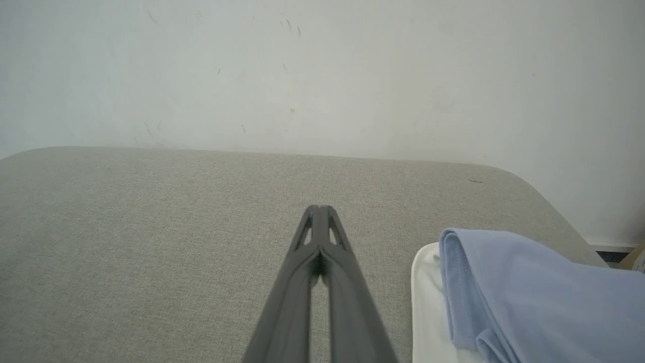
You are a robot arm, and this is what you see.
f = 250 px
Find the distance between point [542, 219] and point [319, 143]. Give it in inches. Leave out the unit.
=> 17.0
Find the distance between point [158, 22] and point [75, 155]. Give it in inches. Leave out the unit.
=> 12.1
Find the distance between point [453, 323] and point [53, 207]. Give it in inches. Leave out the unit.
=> 18.8
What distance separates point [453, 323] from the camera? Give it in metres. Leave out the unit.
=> 0.192
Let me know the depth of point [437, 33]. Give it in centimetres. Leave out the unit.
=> 44.3
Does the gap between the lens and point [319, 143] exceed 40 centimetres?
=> Yes
